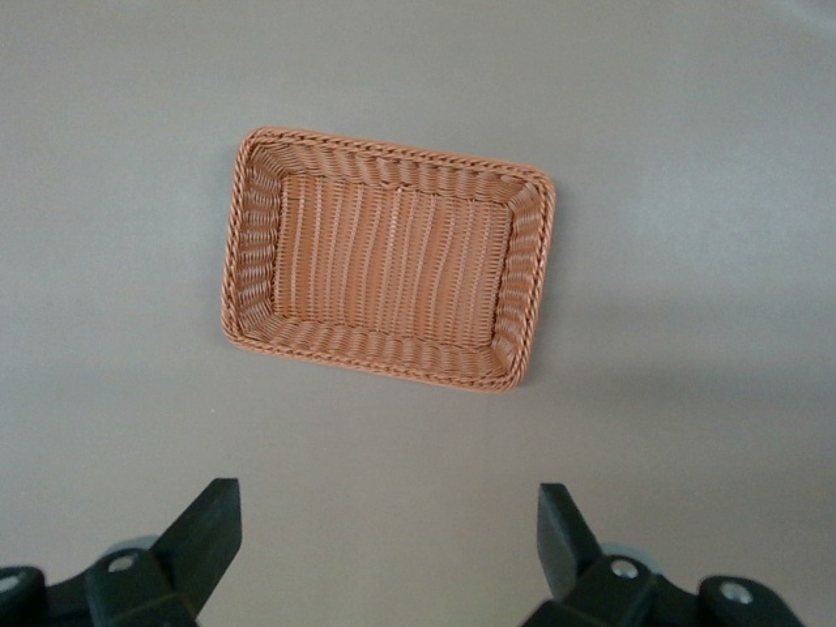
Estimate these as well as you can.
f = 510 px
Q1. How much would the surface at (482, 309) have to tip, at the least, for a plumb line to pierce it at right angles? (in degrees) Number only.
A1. 1

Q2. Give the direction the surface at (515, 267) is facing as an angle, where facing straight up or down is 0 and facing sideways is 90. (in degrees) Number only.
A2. 66

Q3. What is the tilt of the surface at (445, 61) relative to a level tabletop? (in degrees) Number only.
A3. 0

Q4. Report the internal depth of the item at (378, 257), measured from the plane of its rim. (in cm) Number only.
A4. 5.9

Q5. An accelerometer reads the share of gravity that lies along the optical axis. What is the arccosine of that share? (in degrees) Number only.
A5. 8

